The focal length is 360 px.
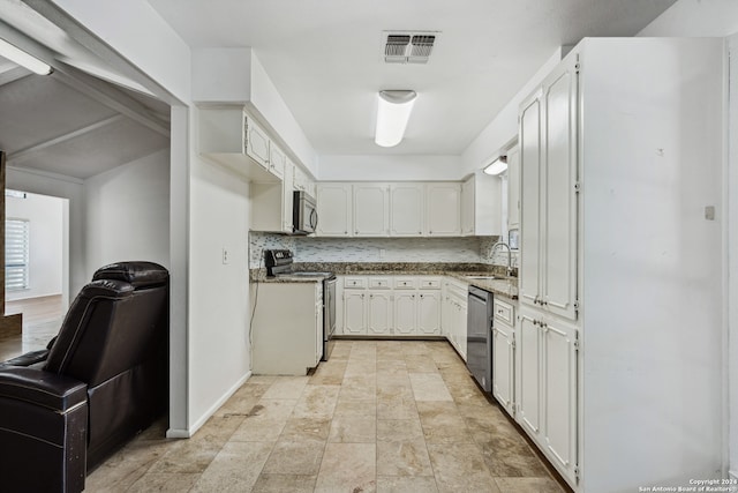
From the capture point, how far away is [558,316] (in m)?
1.88

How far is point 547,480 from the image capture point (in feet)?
6.24

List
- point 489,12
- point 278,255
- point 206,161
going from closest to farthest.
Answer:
point 489,12 → point 206,161 → point 278,255

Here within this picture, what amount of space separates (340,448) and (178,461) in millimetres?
942

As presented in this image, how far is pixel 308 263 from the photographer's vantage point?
5438 millimetres

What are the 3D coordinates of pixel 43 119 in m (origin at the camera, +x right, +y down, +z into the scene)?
(-3.26, -1.27, 3.57)

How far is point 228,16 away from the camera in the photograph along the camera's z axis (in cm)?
205

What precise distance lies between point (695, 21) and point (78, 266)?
6587mm

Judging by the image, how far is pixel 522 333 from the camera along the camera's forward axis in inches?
91.7

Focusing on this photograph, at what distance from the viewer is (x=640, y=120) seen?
1.67 meters

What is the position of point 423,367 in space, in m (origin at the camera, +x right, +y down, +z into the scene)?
(0.58, 1.28, 3.78)

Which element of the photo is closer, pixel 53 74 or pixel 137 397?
pixel 137 397

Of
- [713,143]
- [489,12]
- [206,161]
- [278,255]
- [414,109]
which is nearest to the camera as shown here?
[713,143]

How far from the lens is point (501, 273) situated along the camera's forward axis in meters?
4.45

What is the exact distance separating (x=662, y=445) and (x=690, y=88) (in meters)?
1.64

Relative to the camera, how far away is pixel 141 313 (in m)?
2.10

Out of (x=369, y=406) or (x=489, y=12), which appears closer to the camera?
(x=489, y=12)

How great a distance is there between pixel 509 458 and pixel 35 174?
630cm

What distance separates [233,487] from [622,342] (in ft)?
6.71

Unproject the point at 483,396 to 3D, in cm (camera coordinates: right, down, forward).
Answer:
(98, 127, 303)

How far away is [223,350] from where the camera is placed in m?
2.88

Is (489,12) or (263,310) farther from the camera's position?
(263,310)

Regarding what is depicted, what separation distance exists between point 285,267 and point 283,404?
2005mm
